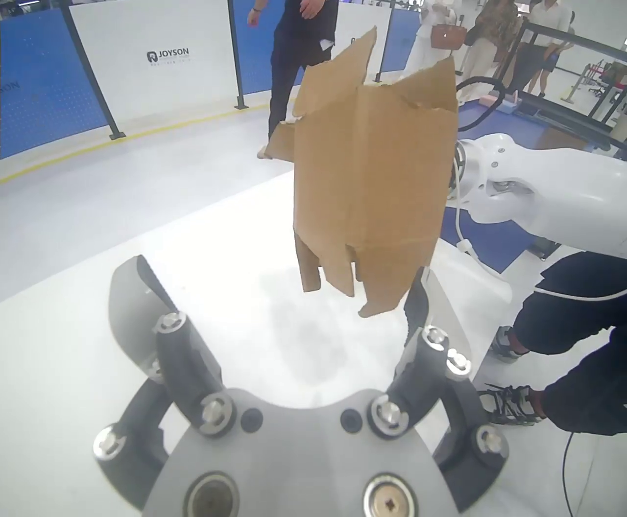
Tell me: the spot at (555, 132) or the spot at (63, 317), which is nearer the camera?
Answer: The spot at (63, 317)
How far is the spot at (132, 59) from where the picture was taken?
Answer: Around 2.13 m
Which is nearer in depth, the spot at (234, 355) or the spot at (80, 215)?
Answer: The spot at (234, 355)
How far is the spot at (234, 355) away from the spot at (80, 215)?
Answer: Around 2.04 m
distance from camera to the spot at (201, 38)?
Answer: Around 2.33 m
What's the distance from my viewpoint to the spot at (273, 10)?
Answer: Around 2.50 m
